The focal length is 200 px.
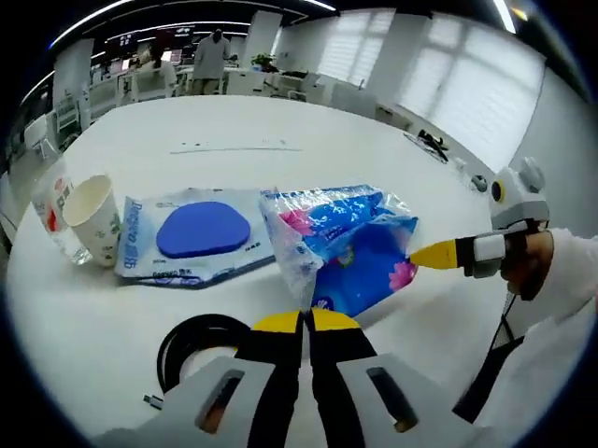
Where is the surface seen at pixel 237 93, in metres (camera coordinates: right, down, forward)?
(-1.024, -1.979, 2.427)

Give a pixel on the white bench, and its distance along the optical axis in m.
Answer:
[234,126], 0.456 m

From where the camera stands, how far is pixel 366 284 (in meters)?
0.148

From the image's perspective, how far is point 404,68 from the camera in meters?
1.875

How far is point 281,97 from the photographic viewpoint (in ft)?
8.605

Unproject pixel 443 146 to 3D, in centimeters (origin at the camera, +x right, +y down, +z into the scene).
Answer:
(107.6, -60.0, 117.4)

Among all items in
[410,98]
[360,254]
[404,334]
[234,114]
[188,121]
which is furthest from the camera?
[410,98]

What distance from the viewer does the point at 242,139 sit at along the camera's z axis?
40.8 cm

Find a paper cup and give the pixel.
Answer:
[96, 217]

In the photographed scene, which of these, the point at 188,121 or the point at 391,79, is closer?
the point at 188,121

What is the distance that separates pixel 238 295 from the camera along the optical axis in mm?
177

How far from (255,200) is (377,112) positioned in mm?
2186

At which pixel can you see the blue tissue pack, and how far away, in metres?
(345, 246), 0.141 metres

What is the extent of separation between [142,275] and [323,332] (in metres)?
0.180

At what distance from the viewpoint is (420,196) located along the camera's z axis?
1.522ft

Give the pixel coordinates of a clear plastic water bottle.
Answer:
(51, 210)

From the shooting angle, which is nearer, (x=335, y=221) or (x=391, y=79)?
(x=335, y=221)

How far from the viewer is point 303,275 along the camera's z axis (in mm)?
121

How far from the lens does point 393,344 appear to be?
0.175 metres

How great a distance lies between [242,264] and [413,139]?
142.0 centimetres

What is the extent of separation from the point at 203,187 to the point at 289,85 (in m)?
3.357
